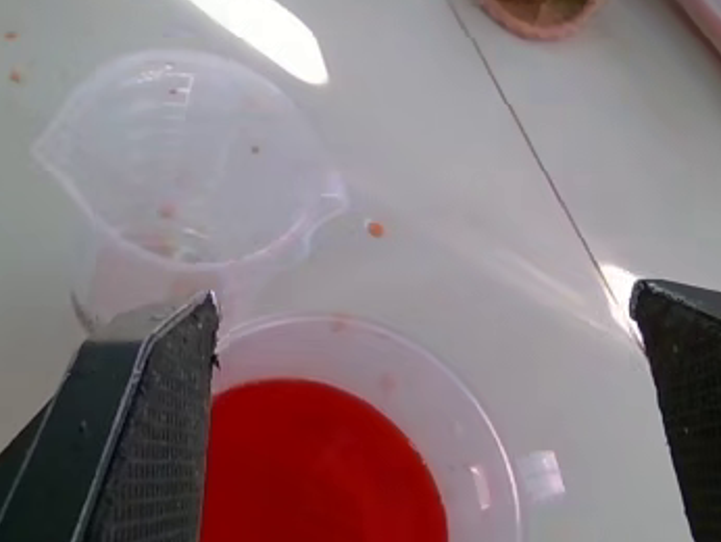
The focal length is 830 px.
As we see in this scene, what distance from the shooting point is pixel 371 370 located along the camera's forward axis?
8.66 inches

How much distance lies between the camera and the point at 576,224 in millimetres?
389

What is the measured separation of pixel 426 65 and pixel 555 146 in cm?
7.5

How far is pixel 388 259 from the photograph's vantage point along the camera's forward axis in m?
0.345

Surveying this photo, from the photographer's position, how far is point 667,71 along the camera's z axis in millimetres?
463

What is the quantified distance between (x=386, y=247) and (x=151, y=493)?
280mm

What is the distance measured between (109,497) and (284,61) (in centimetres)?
33.6

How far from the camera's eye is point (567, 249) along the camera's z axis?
0.380 m

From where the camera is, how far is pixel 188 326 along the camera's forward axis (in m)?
0.089

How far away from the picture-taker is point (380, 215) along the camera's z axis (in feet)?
1.166

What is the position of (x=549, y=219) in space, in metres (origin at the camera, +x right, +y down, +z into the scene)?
(0.088, -0.024, 0.386)

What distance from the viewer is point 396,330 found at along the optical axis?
0.329 meters

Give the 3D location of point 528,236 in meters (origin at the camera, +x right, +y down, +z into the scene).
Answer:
(0.076, -0.016, 0.377)

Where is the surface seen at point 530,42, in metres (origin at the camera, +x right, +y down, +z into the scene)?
(0.090, -0.122, 0.439)

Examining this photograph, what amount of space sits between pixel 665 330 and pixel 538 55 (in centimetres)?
36.5

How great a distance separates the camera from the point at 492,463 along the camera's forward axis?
0.211 metres

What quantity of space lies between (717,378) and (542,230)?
1.003 feet

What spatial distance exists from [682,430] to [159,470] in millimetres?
56
